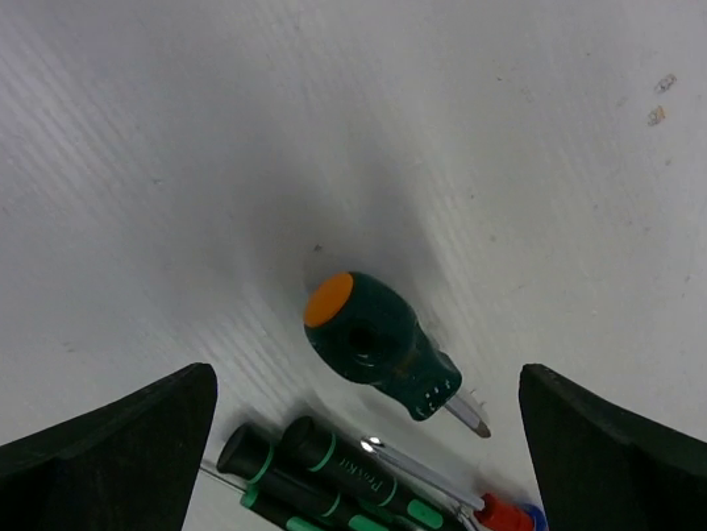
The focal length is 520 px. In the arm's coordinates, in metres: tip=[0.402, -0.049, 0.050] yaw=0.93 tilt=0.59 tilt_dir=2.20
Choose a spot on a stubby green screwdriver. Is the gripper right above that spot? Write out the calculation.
Stubby green screwdriver: at (379, 343)
Going straight down, the gripper lands at: (357, 355)
Error right in the image ≈ 0.006 m
Error up in the image ≈ 0.003 m
Image right, in the arm's axes = (cos(yaw), sin(yaw)) = (cos(0.93), sin(0.93)) = (0.598, 0.802)
Image up, in the arm's axes = (-sin(yaw), cos(yaw)) = (-0.802, 0.598)
Move = error right × image right + error up × image up = 0.006 × (0.598, 0.802) + 0.003 × (-0.802, 0.598) = (0.001, 0.007) m
Target = tip + move = (0.402, -0.049) + (0.001, 0.007) = (0.403, -0.042) m
Distance to move = √(0.001² + 0.007²) = 0.007 m
Lined up (within 0.02 m)? 0.007 < 0.02, so yes
